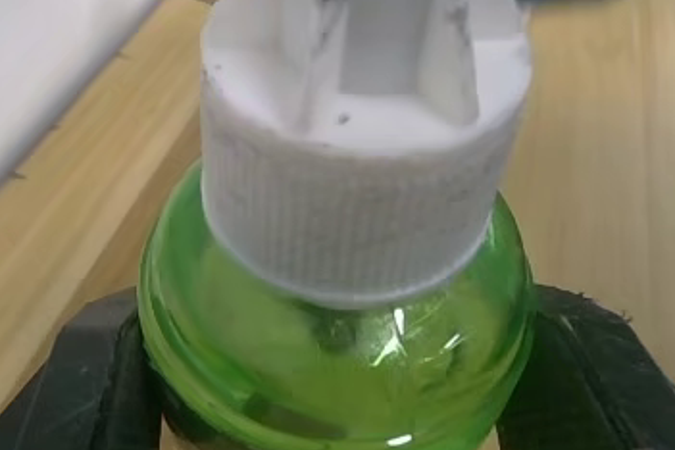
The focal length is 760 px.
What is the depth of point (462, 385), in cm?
7.0
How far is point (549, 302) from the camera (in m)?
0.079
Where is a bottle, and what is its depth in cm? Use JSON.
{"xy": [335, 304], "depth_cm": 6.2}
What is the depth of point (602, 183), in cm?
31.8
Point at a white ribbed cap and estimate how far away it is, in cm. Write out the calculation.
Location: (366, 56)
Edges: (202, 47), (525, 47)
Span in pixels = 525 - 202 = 323 px
Real span ≈ 2.5 cm
Depth = focal length * real span / span in pixels = 760 * 2.5 / 323 = 5.9 cm
